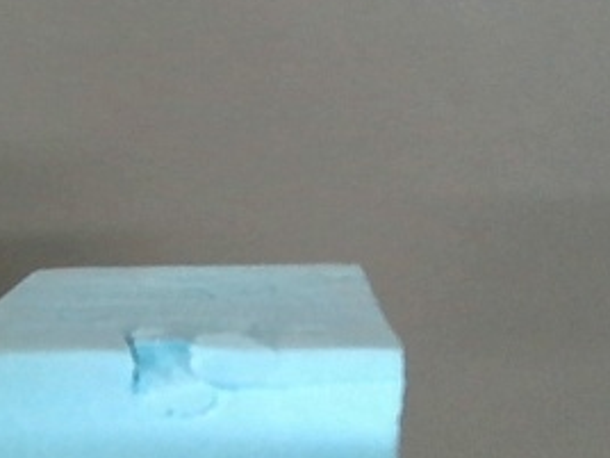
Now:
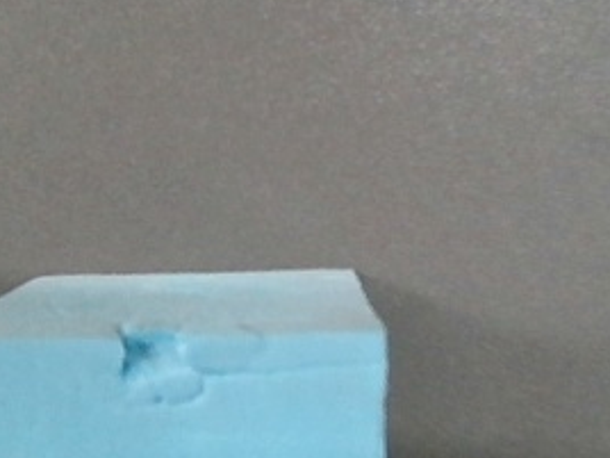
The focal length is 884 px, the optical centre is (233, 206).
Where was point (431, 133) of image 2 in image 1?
[308, 202]
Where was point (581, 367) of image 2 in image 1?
[381, 294]
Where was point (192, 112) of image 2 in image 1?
[199, 205]
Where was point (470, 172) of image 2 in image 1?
[327, 217]
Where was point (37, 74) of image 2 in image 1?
[124, 195]
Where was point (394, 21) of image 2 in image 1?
[288, 154]
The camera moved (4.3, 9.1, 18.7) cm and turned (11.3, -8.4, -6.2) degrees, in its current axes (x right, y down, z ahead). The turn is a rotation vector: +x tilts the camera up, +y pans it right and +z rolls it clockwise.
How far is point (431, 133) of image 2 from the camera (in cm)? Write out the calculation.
Same point in image 1: (308, 202)
Lens distortion: small
Without the rotation = (308, 202) rotated by (-11.3, 8.4, 6.2) degrees = (434, 396)
Shift in y = 396 - 133 = 263 px
Pixels from centre = 396 - 206 = 190 px
Depth = (focal length · move down - pixels from centre · move ahead) / shift = (884 · 9.1 - 190 · 18.7) / 263 = (8044.4 - 3553) / 263 = 4491.4 / 263 = 17.1 cm
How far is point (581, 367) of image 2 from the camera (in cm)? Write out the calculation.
Same point in image 1: (381, 294)
Lens distortion: small
Without the rotation = (381, 294) rotated by (-11.3, 8.4, 6.2) degrees = (507, 507)
Shift in y = 507 - 367 = 140 px
Pixels from centre = 507 - 206 = 301 px
Depth = (focal length · move down - pixels from centre · move ahead) / shift = (884 · 9.1 - 301 · 18.7) / 140 = (8044.4 - 5628.7) / 140 = 2415.7 / 140 = 17.3 cm
